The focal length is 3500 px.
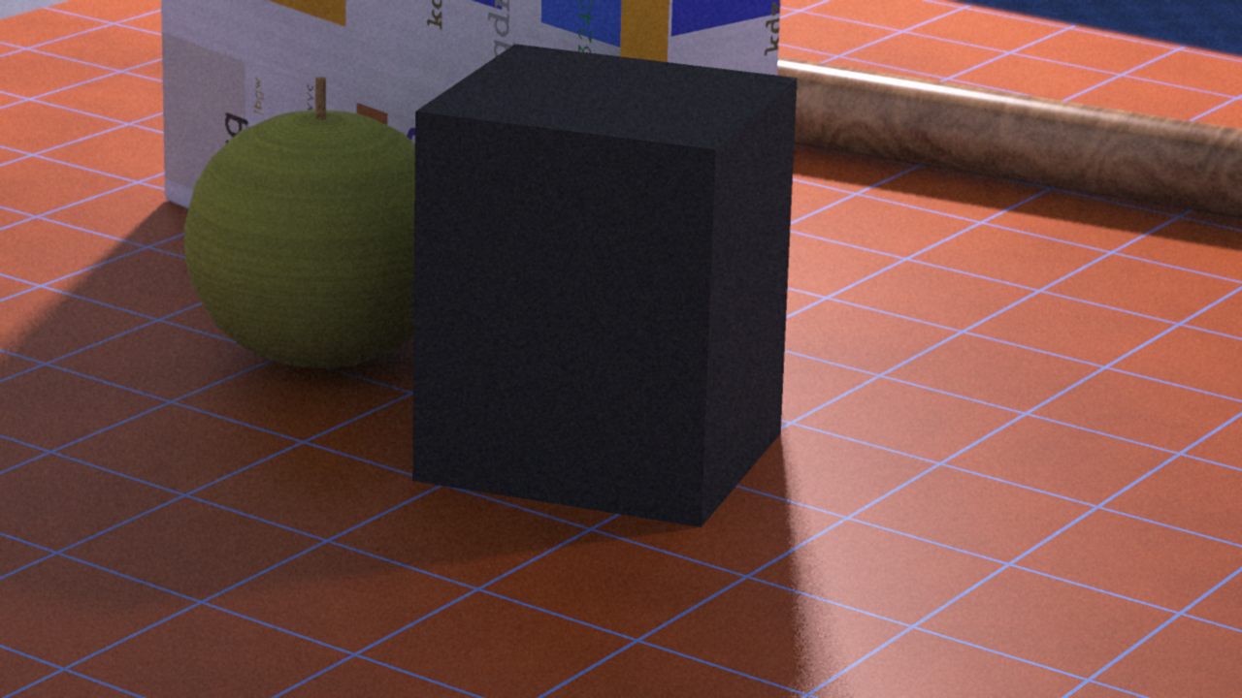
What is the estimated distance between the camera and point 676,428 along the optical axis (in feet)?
2.517

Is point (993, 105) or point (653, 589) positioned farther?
point (993, 105)

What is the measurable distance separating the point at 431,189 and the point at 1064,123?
28.7 cm

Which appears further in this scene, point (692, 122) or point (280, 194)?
point (280, 194)

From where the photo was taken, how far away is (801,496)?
31.15 inches

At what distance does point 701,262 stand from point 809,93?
0.286 m

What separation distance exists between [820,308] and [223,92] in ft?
0.571

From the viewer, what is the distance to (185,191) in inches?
38.28

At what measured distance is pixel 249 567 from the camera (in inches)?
29.38

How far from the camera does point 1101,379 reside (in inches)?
34.16

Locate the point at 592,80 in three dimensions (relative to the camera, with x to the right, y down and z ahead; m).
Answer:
(-0.006, -0.061, 0.790)

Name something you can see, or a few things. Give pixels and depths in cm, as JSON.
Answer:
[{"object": "block", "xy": [601, 280], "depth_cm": 76.2}]

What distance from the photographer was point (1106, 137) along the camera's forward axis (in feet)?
3.258

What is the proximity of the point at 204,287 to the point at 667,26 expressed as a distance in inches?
5.03

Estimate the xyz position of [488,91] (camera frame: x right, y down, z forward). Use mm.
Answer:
(-30, -57, 780)

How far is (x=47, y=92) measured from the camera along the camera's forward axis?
107.9cm

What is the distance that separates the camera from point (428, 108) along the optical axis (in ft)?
2.514

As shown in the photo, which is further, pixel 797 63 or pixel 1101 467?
pixel 797 63
